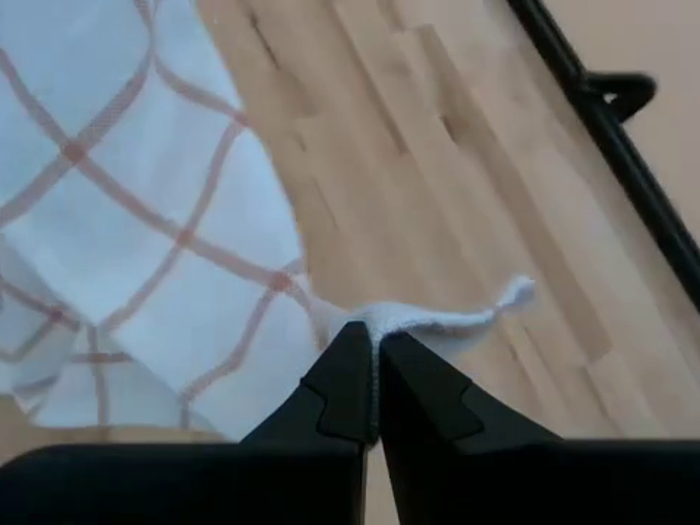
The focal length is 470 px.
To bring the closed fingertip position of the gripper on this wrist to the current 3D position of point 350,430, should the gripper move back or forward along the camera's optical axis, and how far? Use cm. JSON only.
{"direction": "back", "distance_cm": 5.0}

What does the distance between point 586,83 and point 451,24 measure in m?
0.151

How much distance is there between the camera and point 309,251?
38.7 cm

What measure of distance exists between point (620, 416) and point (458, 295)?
0.170m

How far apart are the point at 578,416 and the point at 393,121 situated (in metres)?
0.301

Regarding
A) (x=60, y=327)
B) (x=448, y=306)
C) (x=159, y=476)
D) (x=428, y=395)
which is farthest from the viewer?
(x=448, y=306)

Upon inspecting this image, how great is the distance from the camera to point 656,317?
441 millimetres

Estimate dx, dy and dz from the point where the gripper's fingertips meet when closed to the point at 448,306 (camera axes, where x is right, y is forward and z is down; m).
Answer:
(0.076, 0.290, 0.018)

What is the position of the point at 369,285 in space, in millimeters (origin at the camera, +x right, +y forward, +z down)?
(16, 390, 19)

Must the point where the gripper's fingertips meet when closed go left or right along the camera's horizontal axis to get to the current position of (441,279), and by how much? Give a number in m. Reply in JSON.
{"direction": "right", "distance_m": 0.071}

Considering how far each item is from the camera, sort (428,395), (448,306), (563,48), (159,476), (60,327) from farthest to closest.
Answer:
(563,48) > (448,306) > (60,327) > (428,395) > (159,476)

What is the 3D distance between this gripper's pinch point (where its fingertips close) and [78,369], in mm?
265

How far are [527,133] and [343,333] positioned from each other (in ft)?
1.430

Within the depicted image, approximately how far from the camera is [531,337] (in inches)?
16.05

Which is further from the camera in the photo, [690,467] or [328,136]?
[328,136]

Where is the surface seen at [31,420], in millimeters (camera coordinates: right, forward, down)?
(-208, 296, 103)

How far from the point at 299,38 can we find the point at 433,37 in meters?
0.138

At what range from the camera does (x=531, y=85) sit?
1.606 feet

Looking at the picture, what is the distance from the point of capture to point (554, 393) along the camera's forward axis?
0.398m

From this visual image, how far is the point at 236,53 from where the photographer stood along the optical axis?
42.9 centimetres

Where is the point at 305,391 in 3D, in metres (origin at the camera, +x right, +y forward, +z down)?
(-0.007, 0.069, 0.019)

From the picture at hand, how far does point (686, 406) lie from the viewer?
42.0 cm

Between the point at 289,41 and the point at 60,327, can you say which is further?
the point at 289,41

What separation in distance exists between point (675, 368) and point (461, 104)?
1.015ft

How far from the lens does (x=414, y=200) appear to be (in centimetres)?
42.2

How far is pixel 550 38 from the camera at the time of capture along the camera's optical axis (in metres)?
0.500

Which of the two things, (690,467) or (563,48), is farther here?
(563,48)
